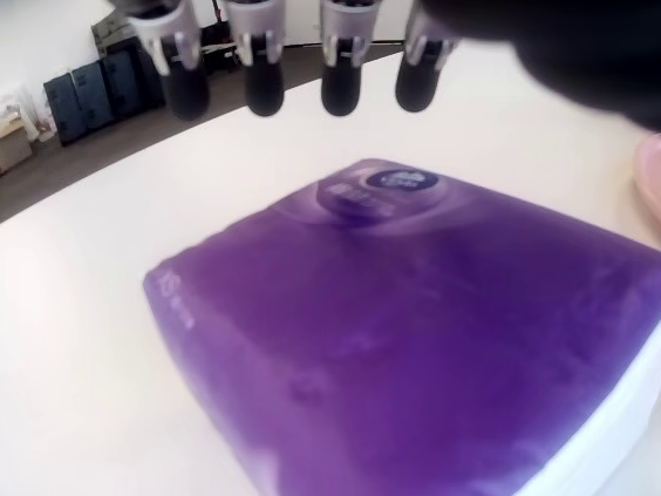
Report the depth difference of point x=620, y=190 with respect to the pack seen at x=426, y=348. Round it.
Just about 6 in.
Point x=157, y=376 — depth? Round it.
8 in.
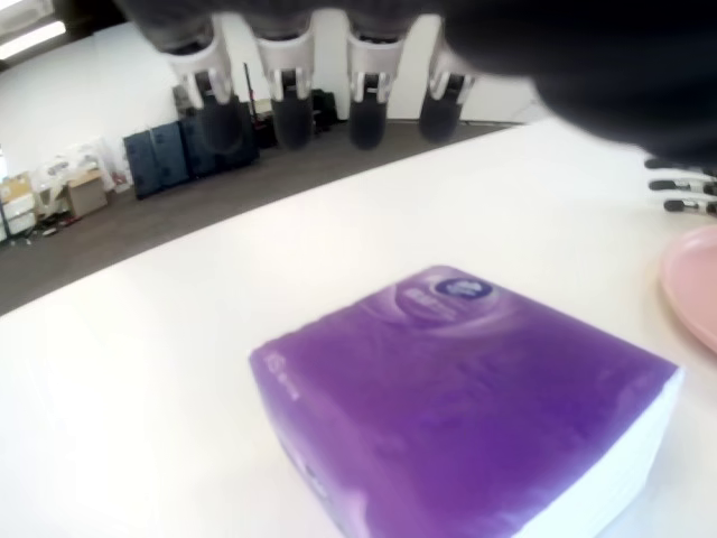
Point x=525, y=411 — depth? Round it.
4 in.
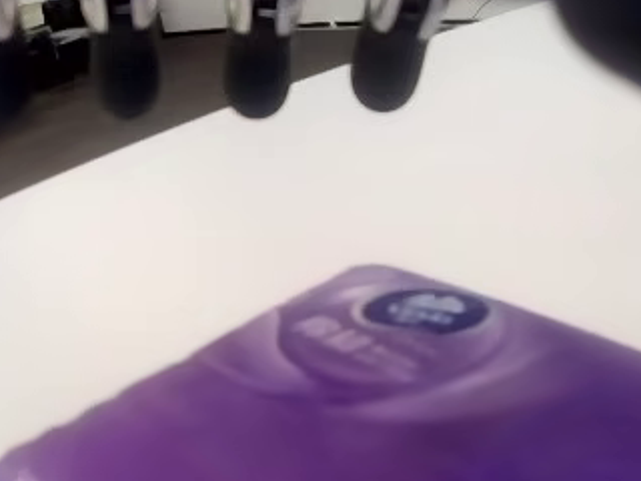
Point x=527, y=371 — depth? Round it.
5 in.
